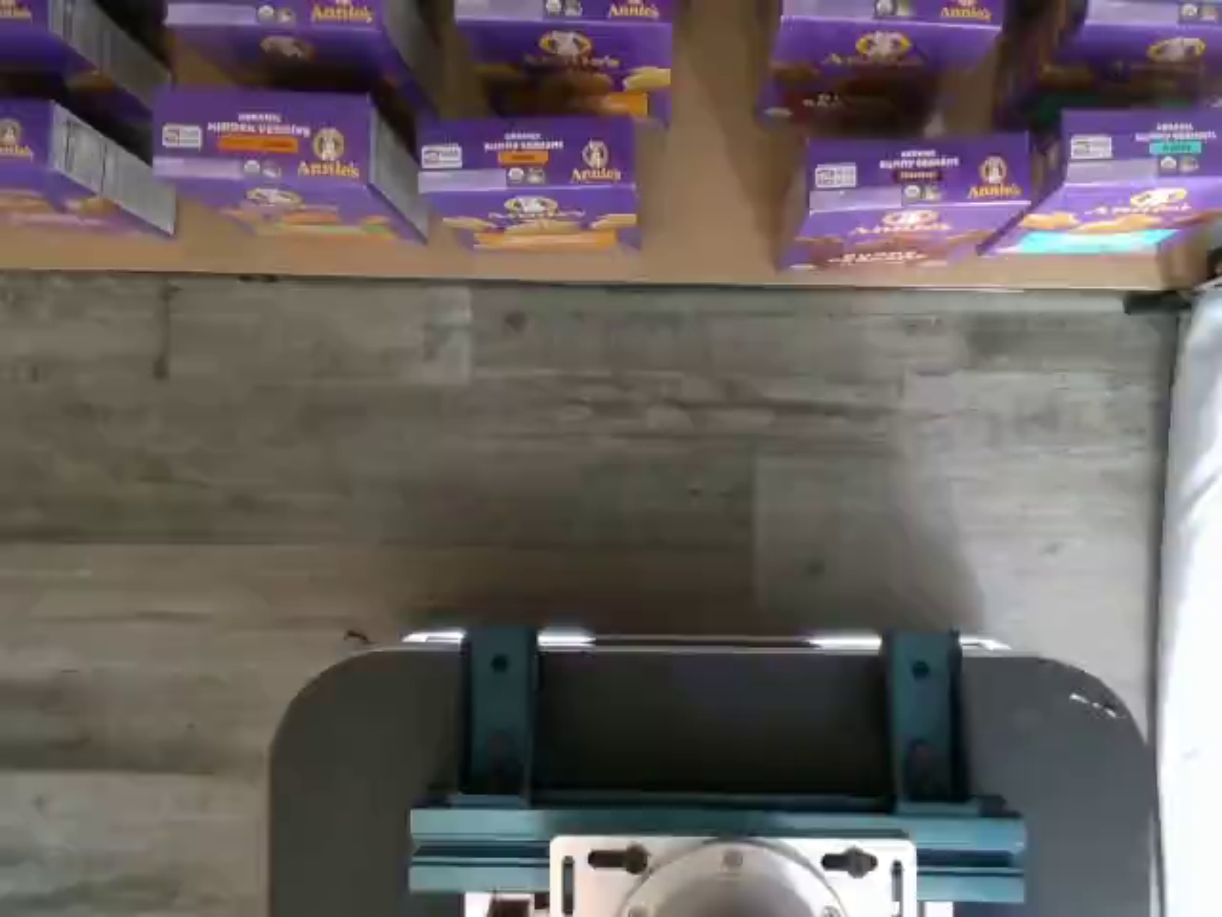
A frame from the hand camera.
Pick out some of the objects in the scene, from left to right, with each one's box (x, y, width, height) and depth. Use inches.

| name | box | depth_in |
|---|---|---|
| purple snack box | [0, 97, 176, 138] | 29.5 |
| brown cardboard shelf | [0, 0, 1203, 290] | 35.8 |
| purple snack box | [0, 0, 170, 155] | 30.5 |
| purple snack box | [153, 90, 275, 151] | 28.5 |
| purple snack box | [166, 0, 275, 113] | 30.2 |
| purple snack box | [420, 118, 222, 134] | 28.3 |
| purple snack box | [454, 0, 224, 122] | 30.3 |
| purple snack box | [760, 0, 244, 120] | 29.9 |
| purple snack box | [781, 134, 252, 135] | 28.0 |
| purple snack box | [989, 109, 233, 145] | 28.1 |
| purple snack box | [997, 0, 225, 115] | 28.9 |

